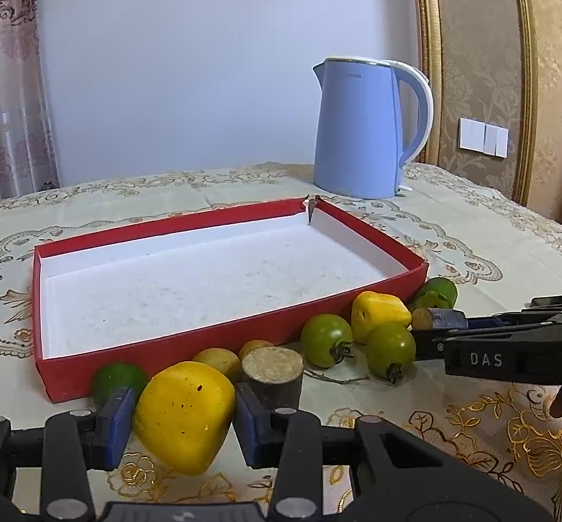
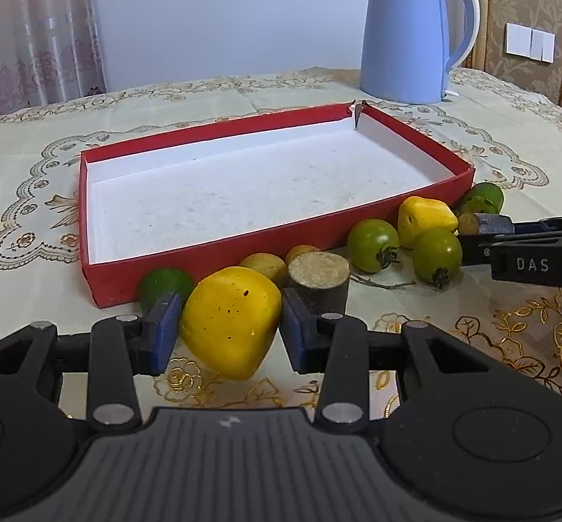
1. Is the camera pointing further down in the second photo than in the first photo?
Yes
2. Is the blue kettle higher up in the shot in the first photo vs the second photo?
No
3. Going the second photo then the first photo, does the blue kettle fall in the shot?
Yes
